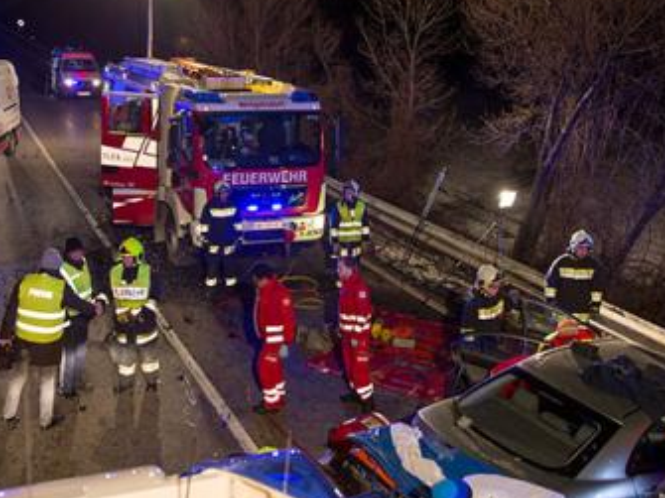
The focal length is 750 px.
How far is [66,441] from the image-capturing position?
6.66m

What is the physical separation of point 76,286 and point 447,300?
5771 millimetres

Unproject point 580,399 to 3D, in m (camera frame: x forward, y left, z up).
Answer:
(5.25, -1.63, -1.00)

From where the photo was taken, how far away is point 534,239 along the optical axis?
13.8 meters

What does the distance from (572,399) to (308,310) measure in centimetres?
541

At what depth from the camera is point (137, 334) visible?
7.19 m

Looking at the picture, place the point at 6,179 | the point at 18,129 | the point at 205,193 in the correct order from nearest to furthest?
the point at 205,193 → the point at 6,179 → the point at 18,129

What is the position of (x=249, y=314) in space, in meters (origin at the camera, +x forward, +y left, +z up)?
(9.92, 1.11, -0.86)

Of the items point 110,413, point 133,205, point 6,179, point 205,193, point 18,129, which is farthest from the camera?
point 18,129

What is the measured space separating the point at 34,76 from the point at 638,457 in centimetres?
3564

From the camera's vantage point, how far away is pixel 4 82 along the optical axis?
58.5 ft

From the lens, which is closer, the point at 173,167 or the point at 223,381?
the point at 223,381

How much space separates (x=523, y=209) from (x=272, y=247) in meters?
7.76

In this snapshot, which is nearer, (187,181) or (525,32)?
(187,181)

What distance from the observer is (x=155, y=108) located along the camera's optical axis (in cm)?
1198

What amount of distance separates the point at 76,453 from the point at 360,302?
297 centimetres

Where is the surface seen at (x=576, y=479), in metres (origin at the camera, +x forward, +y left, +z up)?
(4.86, -1.48, -1.41)

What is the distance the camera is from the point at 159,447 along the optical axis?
6725mm

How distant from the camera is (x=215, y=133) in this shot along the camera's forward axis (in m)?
10.5

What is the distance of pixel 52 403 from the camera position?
678 centimetres

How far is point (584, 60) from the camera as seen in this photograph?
12.1 meters

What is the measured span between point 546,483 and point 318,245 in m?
8.56

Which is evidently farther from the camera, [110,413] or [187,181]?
[187,181]
